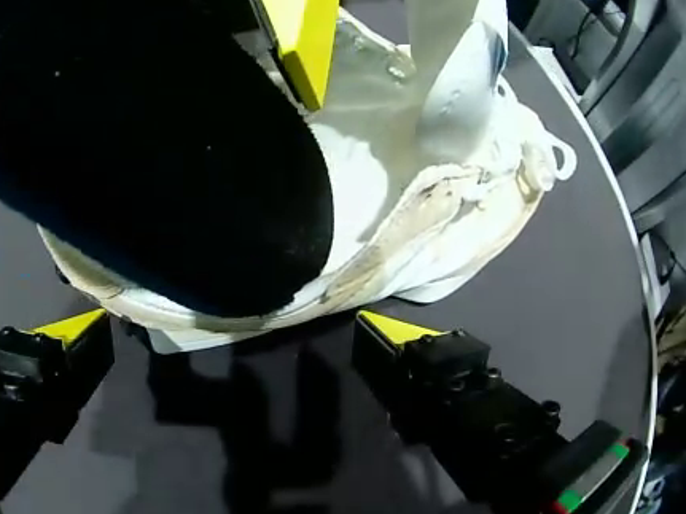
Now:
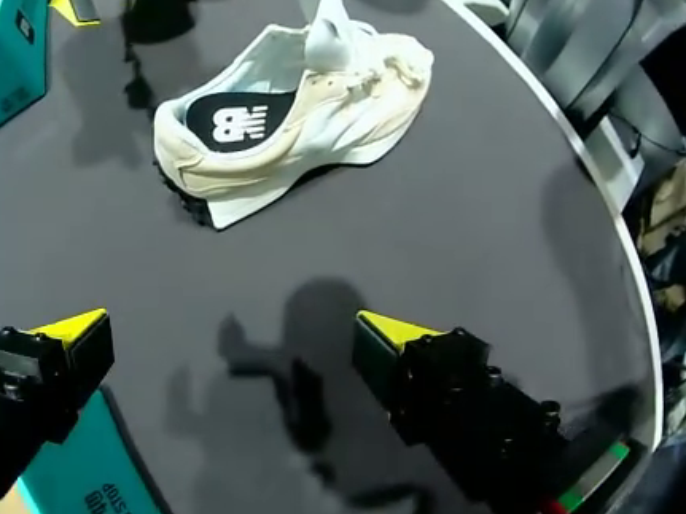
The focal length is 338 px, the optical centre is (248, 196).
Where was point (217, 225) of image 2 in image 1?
[159, 350]
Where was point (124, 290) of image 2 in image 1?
hidden
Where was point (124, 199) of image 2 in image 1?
[45, 253]
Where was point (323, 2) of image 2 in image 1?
out of view
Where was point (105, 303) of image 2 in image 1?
out of view
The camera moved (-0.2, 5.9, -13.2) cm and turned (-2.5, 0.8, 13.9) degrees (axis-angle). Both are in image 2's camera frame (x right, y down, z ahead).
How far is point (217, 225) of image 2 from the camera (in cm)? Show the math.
Match in image 1: (159, 350)
Lens distortion: too large to triangulate
Depth by eye: about 29.8 cm
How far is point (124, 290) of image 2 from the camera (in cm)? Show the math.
Match in image 1: hidden, so can't triangulate
Depth by eye: about 29.3 cm
